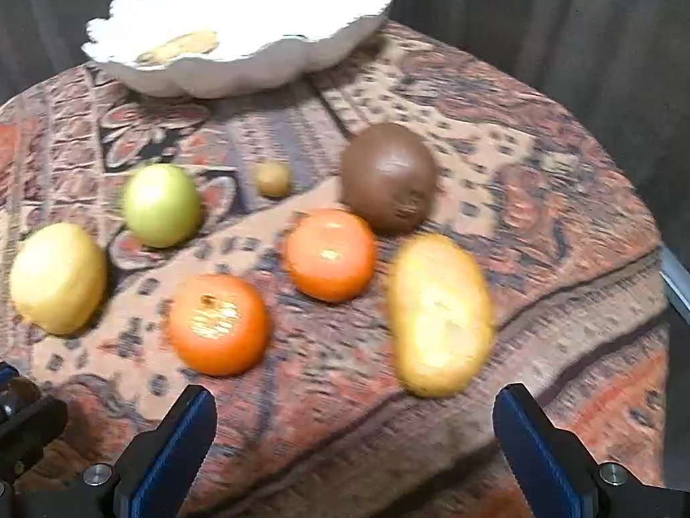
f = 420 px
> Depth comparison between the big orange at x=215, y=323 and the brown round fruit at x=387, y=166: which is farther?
The brown round fruit.
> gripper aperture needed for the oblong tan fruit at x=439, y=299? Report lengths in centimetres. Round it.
Roughly 5 cm.
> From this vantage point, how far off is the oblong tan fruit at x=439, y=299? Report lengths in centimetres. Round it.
Roughly 18 cm.
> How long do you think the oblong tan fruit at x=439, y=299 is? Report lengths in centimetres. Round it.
Roughly 7 cm.
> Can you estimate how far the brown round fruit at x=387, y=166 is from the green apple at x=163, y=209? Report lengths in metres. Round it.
Roughly 0.12 m.
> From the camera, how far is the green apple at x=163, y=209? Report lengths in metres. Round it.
Roughly 0.21 m.
